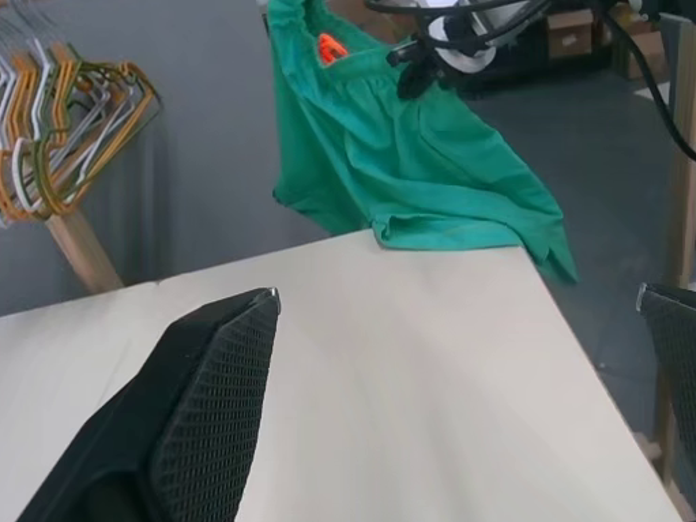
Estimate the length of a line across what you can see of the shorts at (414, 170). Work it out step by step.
Real size ≈ 40.2 cm
Endpoints: (273, 78), (578, 277)
Size in the image = √((578 − 273)² + (277 − 78)²) = 364 px
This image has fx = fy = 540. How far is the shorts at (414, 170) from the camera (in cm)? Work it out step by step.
Depth = focal length × real size ÷ size in the image = 540 × 40.2 ÷ 364 = 59.6 cm
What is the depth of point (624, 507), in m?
0.290
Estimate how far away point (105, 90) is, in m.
0.656
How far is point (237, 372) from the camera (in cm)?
8.2
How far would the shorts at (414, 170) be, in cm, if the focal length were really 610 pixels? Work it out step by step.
Depth = focal length × real size ÷ size in the image = 610 × 40.2 ÷ 364 = 67.4 cm
